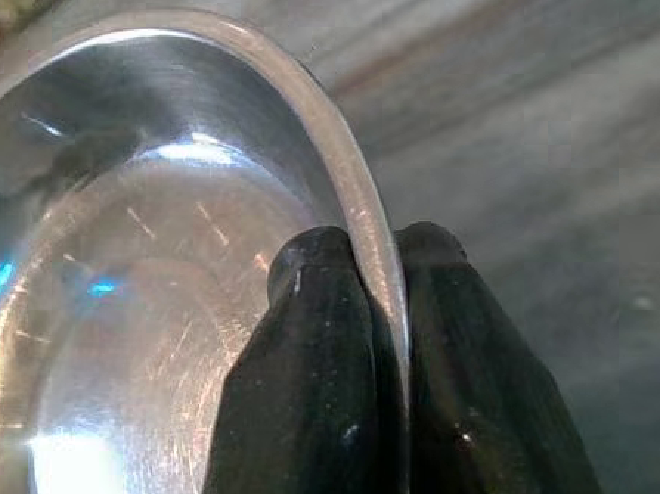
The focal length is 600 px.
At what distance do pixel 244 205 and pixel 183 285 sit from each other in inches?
0.98

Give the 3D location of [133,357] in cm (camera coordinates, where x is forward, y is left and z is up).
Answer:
(14.7, 4.8, -2.7)

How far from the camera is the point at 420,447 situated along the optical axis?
0.212 ft

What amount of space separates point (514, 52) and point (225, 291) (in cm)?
8.6

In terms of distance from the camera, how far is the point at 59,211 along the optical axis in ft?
0.557

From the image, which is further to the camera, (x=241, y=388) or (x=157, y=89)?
(x=157, y=89)

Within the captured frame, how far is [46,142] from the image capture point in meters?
0.157

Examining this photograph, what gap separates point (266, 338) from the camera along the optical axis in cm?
6.9

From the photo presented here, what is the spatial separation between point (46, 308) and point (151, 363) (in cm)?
4.6

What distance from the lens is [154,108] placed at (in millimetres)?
143

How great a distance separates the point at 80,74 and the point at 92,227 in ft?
0.148

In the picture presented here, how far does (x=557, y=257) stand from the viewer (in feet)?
0.356

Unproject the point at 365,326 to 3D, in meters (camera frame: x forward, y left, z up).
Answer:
(0.071, -0.004, -0.009)

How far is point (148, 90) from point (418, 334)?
0.097 meters

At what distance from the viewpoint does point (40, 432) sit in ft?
0.516

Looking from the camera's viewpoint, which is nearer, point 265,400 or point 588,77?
point 265,400

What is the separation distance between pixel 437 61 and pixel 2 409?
0.148m

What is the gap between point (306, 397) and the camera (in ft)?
0.199

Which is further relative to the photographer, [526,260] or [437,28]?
[437,28]

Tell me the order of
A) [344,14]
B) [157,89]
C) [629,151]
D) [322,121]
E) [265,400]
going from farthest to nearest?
[344,14] → [157,89] → [629,151] → [322,121] → [265,400]

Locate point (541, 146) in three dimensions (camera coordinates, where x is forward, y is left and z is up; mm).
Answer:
(121, -43, 20)

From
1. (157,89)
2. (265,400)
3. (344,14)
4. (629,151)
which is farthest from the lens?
(344,14)

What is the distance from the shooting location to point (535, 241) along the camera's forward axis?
0.112 metres
